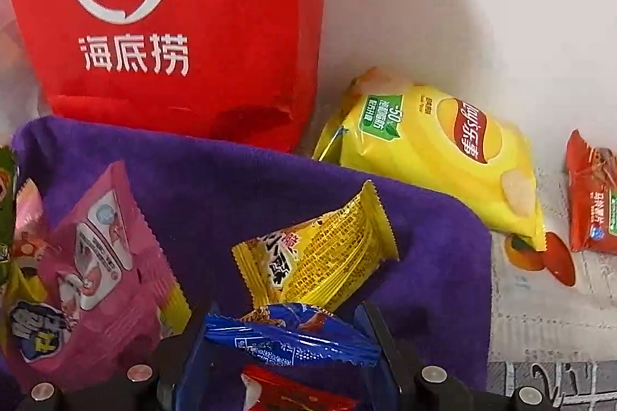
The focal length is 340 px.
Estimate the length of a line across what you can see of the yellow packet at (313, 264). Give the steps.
Real size ≈ 8.3 cm
Edges: (250, 295), (390, 227)
Size in pixels = √((390 − 250)² + (295 − 227)²) = 156 px
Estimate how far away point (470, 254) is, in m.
0.175
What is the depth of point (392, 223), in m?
0.199
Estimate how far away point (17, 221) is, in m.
0.153
